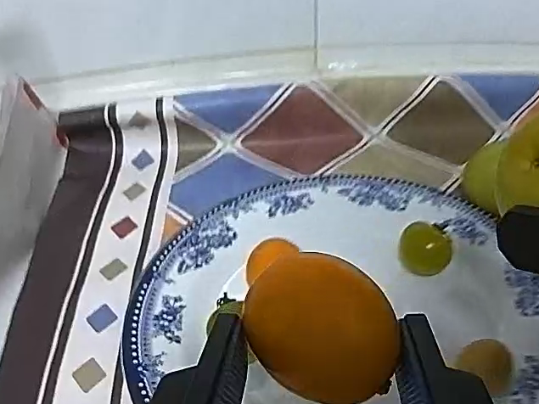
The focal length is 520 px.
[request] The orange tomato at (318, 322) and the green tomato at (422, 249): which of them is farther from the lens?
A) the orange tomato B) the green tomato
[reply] B)
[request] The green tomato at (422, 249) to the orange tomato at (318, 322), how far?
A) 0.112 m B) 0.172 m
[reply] B)
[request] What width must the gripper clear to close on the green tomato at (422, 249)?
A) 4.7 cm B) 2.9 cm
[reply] B)
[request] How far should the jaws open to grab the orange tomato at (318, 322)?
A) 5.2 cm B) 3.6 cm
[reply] B)
